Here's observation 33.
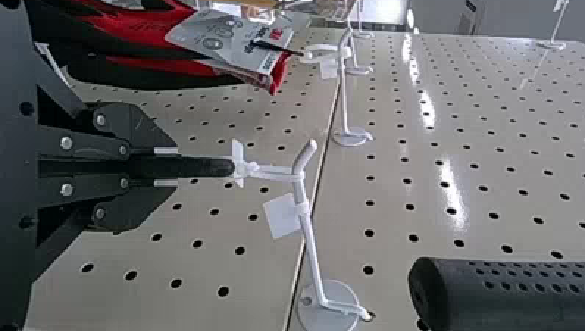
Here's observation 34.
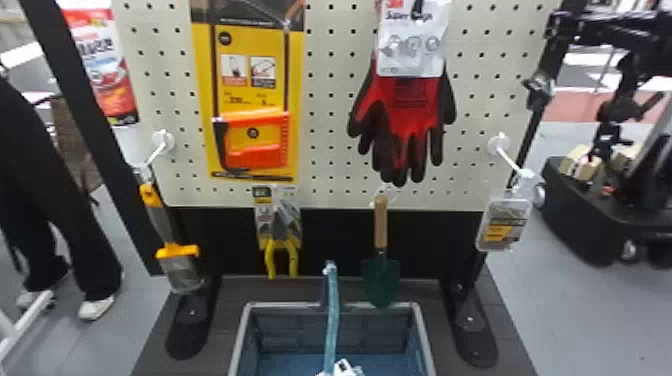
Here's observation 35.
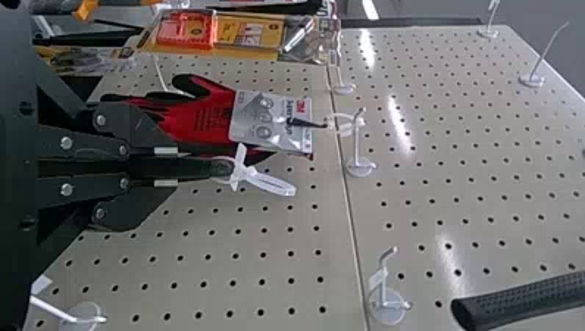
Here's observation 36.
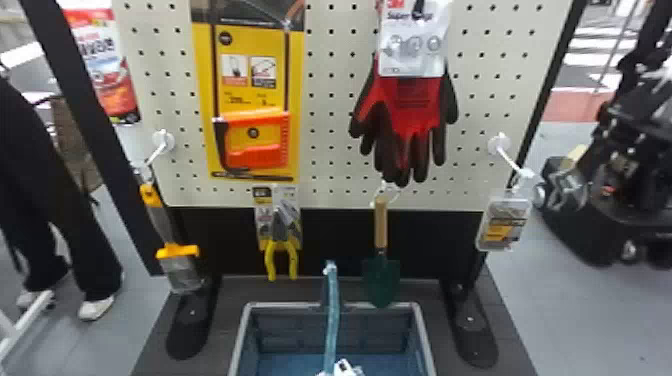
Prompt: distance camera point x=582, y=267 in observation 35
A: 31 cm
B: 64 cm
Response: A: 31 cm

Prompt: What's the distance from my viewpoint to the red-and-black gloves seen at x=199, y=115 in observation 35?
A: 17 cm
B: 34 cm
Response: B: 34 cm

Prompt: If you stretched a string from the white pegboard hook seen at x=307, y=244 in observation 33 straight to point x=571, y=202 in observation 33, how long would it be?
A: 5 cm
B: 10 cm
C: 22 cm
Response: C: 22 cm

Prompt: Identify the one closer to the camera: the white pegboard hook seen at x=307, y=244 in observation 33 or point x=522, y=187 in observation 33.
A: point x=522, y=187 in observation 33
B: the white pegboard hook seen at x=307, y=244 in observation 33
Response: B: the white pegboard hook seen at x=307, y=244 in observation 33

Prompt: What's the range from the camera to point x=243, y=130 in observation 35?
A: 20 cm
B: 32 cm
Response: B: 32 cm

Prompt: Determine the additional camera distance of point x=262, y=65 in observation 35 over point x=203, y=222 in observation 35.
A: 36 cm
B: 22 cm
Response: B: 22 cm

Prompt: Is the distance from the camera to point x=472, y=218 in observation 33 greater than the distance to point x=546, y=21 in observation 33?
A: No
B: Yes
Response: A: No

